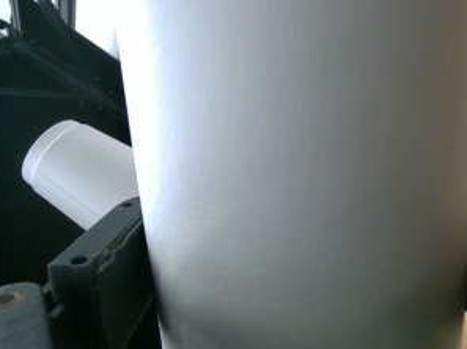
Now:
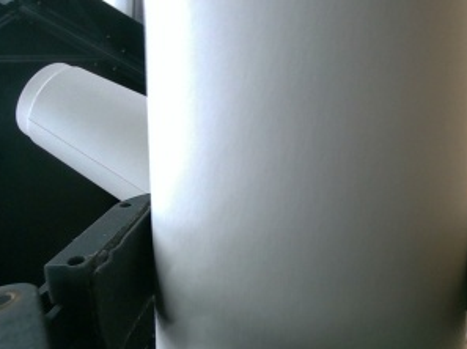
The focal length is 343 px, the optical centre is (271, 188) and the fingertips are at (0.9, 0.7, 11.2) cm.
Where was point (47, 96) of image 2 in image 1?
[56, 151]
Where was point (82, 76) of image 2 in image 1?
[90, 134]
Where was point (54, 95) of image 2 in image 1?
[62, 150]
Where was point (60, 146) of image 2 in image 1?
[60, 196]
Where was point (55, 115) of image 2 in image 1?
[61, 168]
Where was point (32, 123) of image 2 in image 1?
[37, 174]
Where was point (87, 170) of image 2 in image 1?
[84, 221]
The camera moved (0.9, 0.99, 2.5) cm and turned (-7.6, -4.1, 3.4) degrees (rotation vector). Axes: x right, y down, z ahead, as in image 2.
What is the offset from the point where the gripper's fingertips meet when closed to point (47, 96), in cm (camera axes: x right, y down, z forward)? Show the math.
Same point in image 1: (56, 151)
Lens distortion: small
Corrected for the turn = (56, 151) rotated by (7.6, 4.1, -3.4) degrees = (82, 119)
Shift in x = 82 − 47 = 35 px
Pixels from centre = 82 − 271 = -189 px
Depth = (focal length × move right − pixels from centre × move ahead) / shift = (343 × 0.9 − (-189) × 2.5) / 35 = (308.7 − (-472.5)) / 35 = 781.2 / 35 = 22.3 cm
Right of the camera = (x − centre x) × depth / focal length = (47 − 271) × 22.3 / 343 = -14.6 cm
Down from the camera = (y − centre y) × depth / focal length = (96 − 188) × 22.3 / 343 = -6.0 cm
From the fingertips = (right, down, depth) − fingertips = (-14.6, -6.0, 22.3) − (0.9, 0.7, 11.2) = (-15.5, -6.7, 11.1) cm
If I closed now, would that point be between the fingertips? no
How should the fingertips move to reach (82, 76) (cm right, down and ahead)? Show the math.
Same point in image 1: (90, 134)
Lens distortion: small
Corrected for the turn = (90, 134) rotated by (7.6, 4.1, -3.4) degrees = (112, 99)
Shift in x = 112 − 82 = 30 px
Pixels from centre = 112 − 271 = -159 px
Depth = (focal length × move right − pixels from centre × move ahead) / shift = (343 × 0.9 − (-159) × 2.5) / 30 = (308.7 − (-397.5)) / 30 = 706.2 / 30 = 23.5 cm
Right of the camera = (x − centre x) × depth / focal length = (82 − 271) × 23.5 / 343 = -12.9 cm
Down from the camera = (y − centre y) × depth / focal length = (76 − 188) × 23.5 / 343 = -7.7 cm
From the fingertips = (right, down, depth) − fingertips = (-12.9, -7.7, 23.5) − (0.9, 0.7, 11.2) = (-13.8, -8.4, 12.3) cm
If I closed now, would that point be between the fingertips? no
